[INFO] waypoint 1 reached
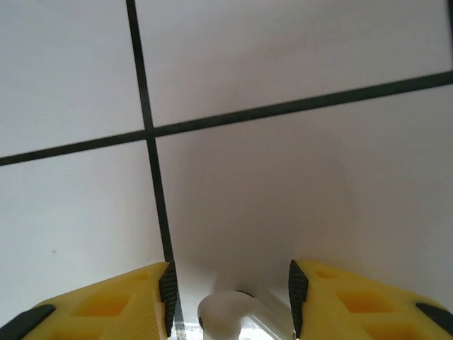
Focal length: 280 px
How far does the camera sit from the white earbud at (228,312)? about 9.2 cm
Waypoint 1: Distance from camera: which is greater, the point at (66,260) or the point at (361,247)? the point at (66,260)
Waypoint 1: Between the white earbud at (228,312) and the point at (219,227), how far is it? about 2.8 cm
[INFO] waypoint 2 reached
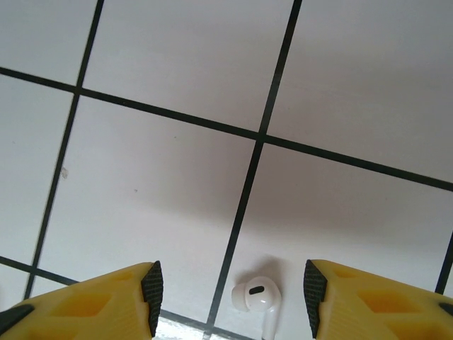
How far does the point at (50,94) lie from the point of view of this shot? about 14.9 cm
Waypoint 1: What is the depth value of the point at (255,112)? about 9.5 cm
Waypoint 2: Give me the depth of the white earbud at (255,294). about 13.1 cm
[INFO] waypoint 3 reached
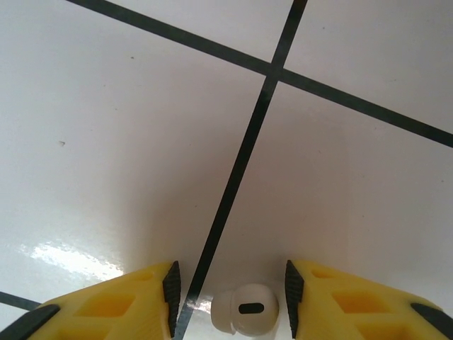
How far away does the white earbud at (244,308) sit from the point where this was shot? about 8.9 cm
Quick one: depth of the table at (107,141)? about 8.7 cm
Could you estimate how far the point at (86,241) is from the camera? about 9.2 cm
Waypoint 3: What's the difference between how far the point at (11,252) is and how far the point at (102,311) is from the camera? about 2.2 cm
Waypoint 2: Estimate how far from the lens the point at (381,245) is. about 13.3 cm
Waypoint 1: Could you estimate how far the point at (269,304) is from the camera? about 9.9 cm
